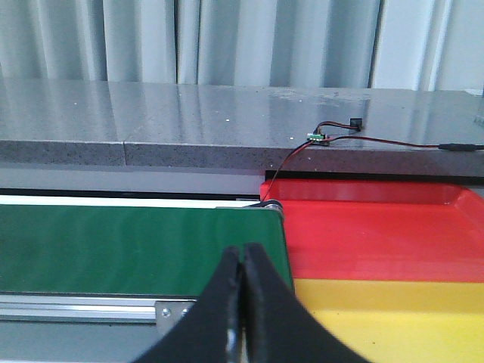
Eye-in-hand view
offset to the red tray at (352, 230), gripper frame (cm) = right 15.2, down 18.8, forward 36.5
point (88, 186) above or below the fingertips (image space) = above
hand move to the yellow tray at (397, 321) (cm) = right 14.7, down 19.0, forward 19.2
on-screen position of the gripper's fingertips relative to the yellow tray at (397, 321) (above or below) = above
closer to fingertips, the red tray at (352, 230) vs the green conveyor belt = green conveyor belt
